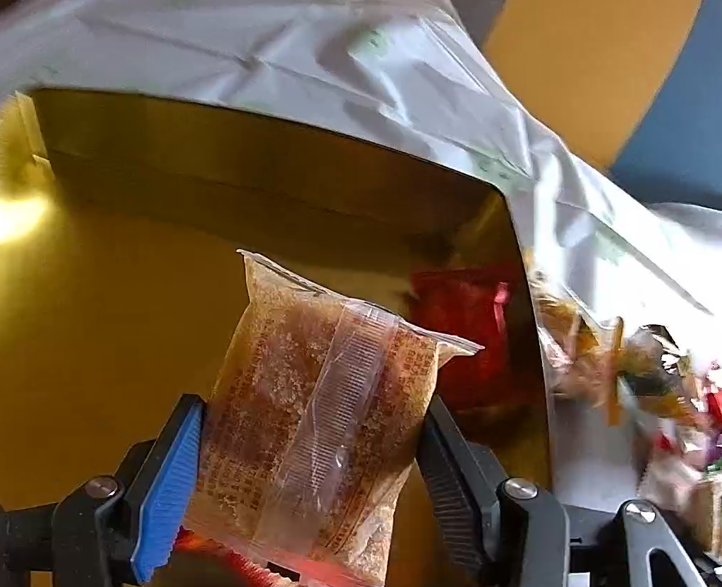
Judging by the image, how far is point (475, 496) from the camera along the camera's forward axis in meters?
0.073

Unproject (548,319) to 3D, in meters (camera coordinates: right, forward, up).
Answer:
(0.102, 0.221, -0.014)

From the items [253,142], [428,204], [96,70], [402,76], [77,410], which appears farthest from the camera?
[402,76]

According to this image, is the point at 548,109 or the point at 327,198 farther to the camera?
the point at 548,109

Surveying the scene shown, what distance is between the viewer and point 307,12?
1.187 ft

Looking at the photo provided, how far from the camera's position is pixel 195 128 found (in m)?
0.200

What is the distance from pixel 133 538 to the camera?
2.27 inches

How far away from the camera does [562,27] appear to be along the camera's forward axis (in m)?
0.698

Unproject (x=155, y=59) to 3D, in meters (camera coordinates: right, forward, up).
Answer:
(-0.156, 0.278, 0.185)

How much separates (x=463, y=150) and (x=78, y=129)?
0.266 meters

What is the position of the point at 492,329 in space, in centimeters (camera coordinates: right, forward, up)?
(5.6, 17.7, -1.5)

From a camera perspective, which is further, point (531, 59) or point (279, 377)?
point (531, 59)

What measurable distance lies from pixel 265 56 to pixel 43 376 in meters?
0.287

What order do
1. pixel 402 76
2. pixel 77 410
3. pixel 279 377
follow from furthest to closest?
pixel 402 76 → pixel 77 410 → pixel 279 377

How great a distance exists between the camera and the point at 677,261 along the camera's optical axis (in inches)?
14.77

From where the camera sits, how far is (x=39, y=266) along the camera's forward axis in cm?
17.0

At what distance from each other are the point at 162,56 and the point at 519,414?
34.3 centimetres

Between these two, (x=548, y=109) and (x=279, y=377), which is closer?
(x=279, y=377)

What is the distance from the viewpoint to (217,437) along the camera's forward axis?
0.100 metres

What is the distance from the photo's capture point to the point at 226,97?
273 millimetres

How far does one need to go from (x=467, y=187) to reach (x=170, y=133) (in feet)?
0.521

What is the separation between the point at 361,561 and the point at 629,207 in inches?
16.99

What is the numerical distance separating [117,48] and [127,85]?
0.209 feet
